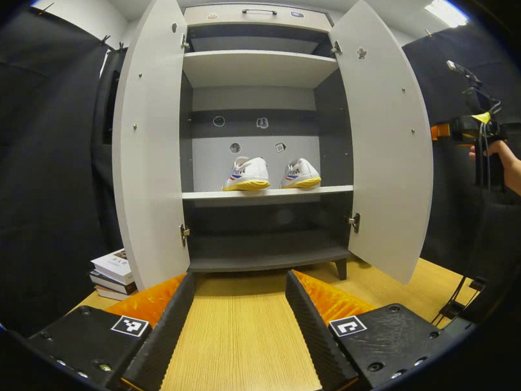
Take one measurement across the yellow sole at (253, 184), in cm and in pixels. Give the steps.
Actual span ≈ 9.9 cm
Edges: (229, 185), (269, 184)
Apparent span = √((269 - 229)² + (185 - 184)²) = 40 px
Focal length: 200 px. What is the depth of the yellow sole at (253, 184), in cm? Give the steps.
Distance = focal length · actual span / apparent span = 200 · 9.9 / 40 = 49.5 cm
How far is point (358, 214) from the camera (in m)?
0.480
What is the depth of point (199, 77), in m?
0.619
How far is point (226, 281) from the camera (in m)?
0.598
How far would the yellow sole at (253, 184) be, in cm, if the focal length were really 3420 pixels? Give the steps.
Distance = focal length · actual span / apparent span = 3420 · 9.9 / 40 = 846.5 cm
